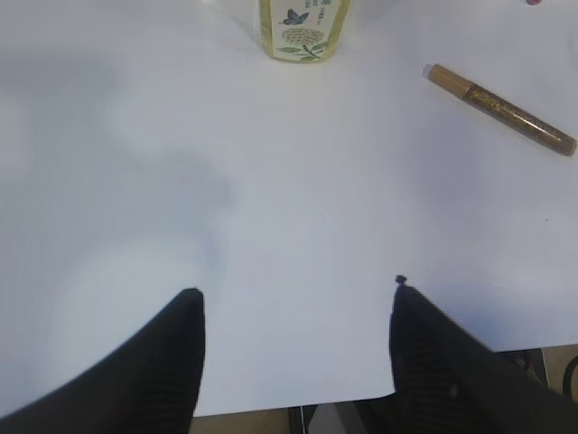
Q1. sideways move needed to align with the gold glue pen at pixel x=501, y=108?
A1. Around 16.2 centimeters to the right.

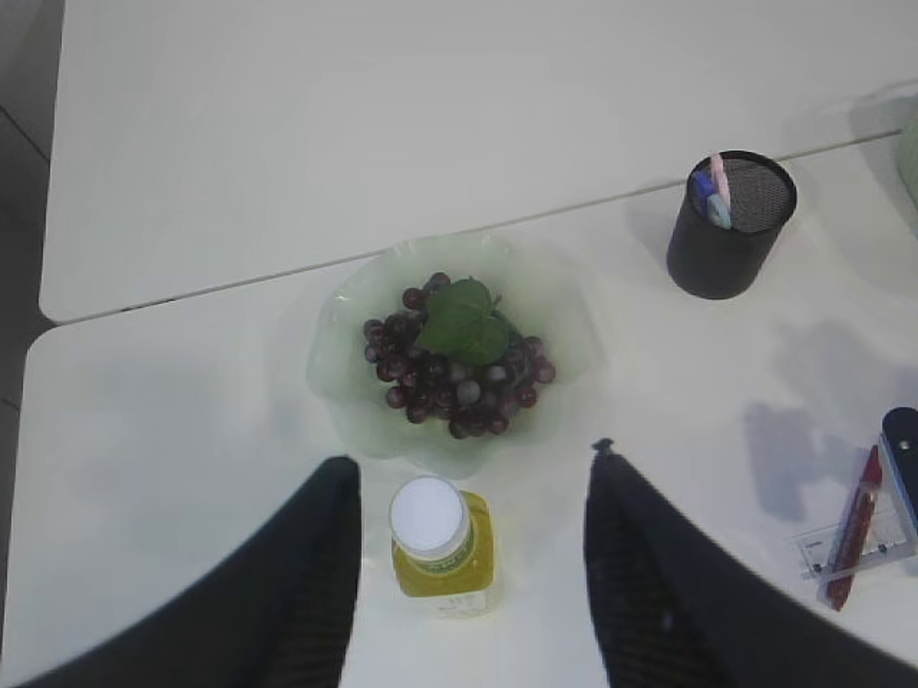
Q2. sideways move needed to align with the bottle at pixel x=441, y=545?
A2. Around 1.3 centimeters to the left.

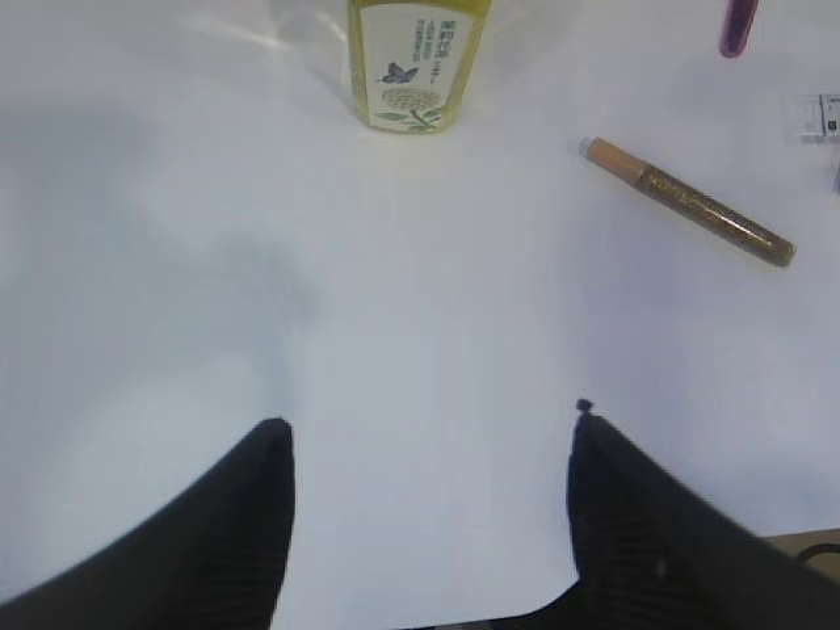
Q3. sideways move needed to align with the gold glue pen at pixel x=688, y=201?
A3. Around 14.6 centimeters to the right.

